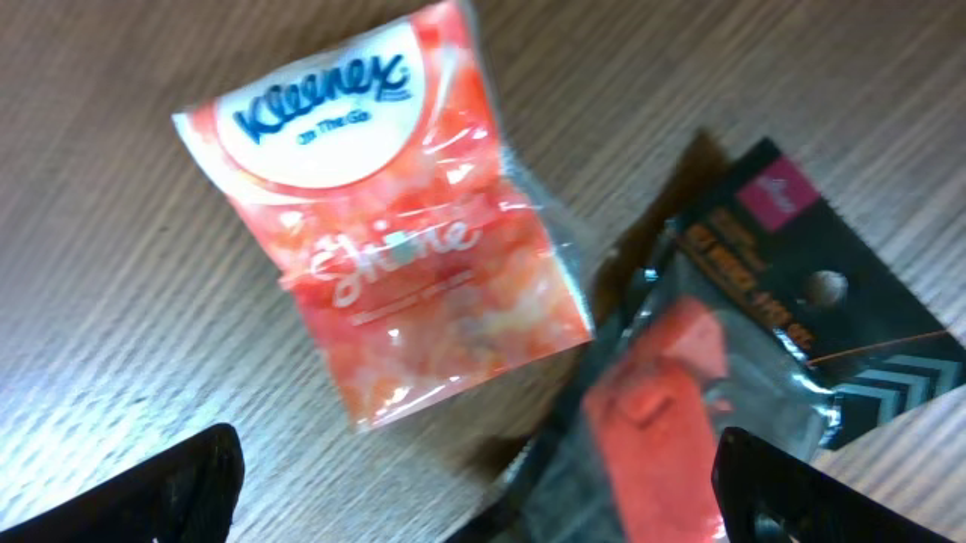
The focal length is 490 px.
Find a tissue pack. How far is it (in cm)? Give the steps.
Position in the image: (390, 211)
Endpoints: (317, 54), (475, 385)
Size in the image = √((475 - 317)² + (385 - 54)²) = 367 px
Real size ≈ 6.5 cm
Distance = focal length · real size / size in the image = 490 · 6.5 / 367 = 8.7 cm
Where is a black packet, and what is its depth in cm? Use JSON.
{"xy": [785, 287], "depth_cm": 11.9}
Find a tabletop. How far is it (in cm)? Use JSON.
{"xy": [136, 347], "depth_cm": 12.1}
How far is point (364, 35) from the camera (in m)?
0.082
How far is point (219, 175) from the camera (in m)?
0.086
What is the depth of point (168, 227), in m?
0.116
